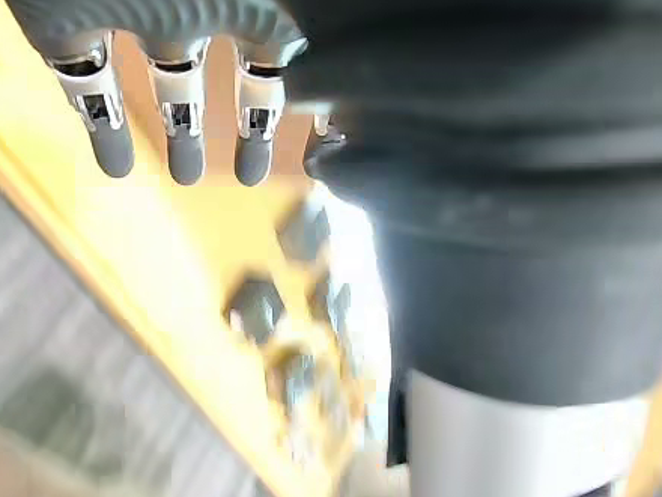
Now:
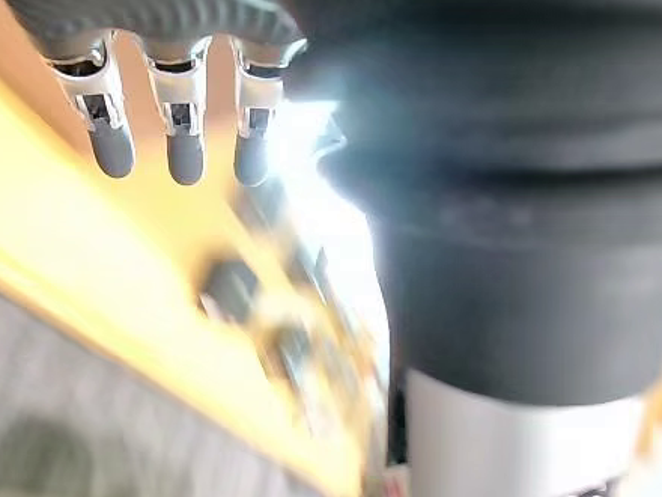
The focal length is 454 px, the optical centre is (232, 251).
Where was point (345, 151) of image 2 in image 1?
on the gripper
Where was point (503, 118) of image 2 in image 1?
on the gripper
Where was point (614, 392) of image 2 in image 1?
on the gripper
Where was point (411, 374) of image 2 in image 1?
on the gripper
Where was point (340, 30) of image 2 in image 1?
on the gripper
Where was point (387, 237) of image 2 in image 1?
on the gripper
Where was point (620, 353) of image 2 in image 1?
on the gripper
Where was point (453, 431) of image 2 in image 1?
on the gripper
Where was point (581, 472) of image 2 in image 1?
on the gripper
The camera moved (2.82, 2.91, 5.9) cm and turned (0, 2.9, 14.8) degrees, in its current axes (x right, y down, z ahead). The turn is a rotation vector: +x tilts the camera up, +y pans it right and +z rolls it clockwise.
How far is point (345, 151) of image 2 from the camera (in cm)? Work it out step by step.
In image 1: it moves with the camera, so can't triangulate
Depth ≈ 6.6 cm
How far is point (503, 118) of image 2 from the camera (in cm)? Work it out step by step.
In image 1: it moves with the camera, so can't triangulate
Depth ≈ 4.8 cm
